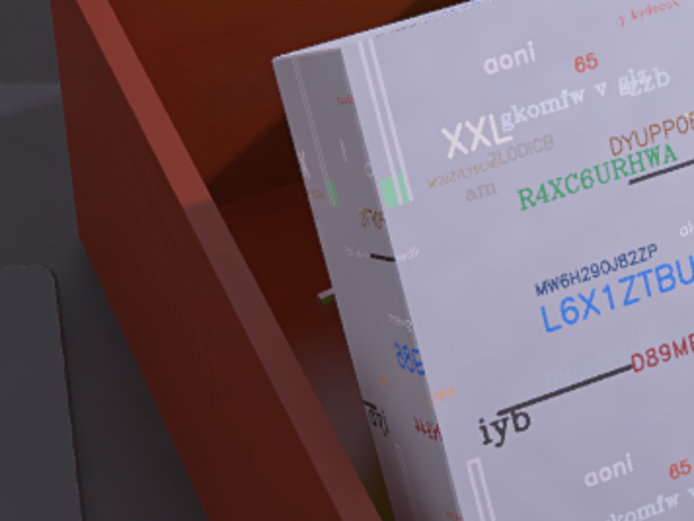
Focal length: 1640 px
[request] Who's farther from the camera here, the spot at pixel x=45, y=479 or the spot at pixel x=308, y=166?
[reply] The spot at pixel x=45, y=479 is farther.
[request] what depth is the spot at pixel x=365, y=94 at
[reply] Close to 417 mm.
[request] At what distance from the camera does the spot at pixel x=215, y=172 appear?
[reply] I'd estimate 715 mm.
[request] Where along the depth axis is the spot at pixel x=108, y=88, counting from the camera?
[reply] It's 564 mm away.
